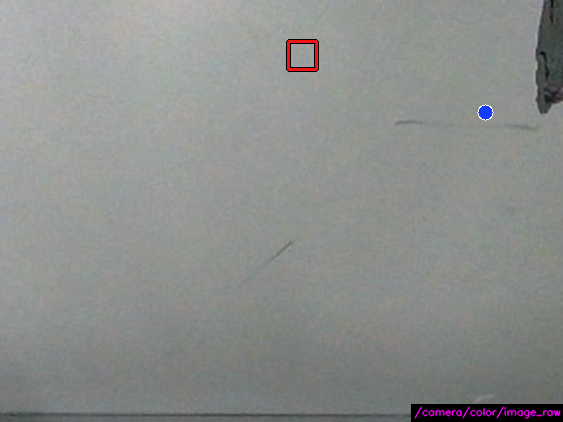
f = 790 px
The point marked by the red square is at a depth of 894 mm.
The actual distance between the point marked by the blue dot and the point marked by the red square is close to 244 mm.
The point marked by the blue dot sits 965 mm from the camera.
